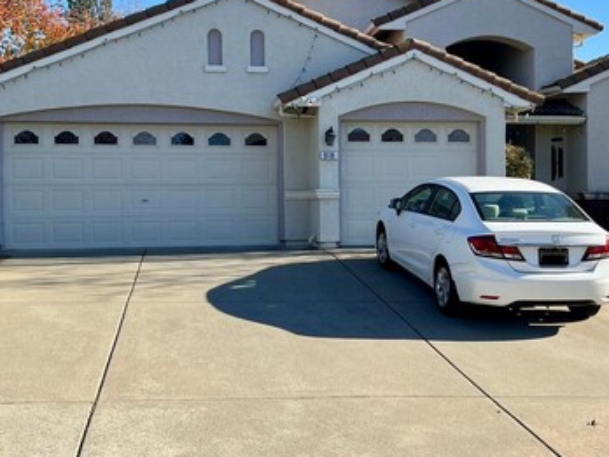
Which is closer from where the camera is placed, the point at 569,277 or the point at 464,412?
the point at 464,412

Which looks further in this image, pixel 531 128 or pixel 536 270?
pixel 531 128

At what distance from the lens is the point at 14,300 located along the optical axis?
378 inches

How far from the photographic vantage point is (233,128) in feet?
50.3

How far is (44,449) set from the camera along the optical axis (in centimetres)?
511

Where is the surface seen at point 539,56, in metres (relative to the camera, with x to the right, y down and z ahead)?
(5.79, -4.22, 19.70)

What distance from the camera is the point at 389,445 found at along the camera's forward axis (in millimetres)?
5387

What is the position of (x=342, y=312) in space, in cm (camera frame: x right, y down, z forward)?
(43, 95, 920)

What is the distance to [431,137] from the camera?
15.0m

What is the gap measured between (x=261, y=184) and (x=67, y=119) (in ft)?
12.2

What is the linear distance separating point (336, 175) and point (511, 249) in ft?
21.2

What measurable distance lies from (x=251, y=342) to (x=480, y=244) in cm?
258

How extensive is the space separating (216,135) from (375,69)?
10.8 feet

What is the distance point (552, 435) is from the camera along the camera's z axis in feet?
18.8

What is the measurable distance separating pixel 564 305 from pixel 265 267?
4855 mm

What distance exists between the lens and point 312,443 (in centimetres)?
537

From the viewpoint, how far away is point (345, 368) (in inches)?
280

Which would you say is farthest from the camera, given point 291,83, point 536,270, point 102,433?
point 291,83

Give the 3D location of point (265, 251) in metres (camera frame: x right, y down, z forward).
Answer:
(-0.68, 0.39, 14.17)

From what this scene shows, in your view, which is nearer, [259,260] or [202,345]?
[202,345]

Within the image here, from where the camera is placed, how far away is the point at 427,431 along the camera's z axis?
5.68 metres

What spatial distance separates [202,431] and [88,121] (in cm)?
1037

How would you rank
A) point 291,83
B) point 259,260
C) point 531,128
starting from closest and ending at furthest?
point 259,260
point 291,83
point 531,128
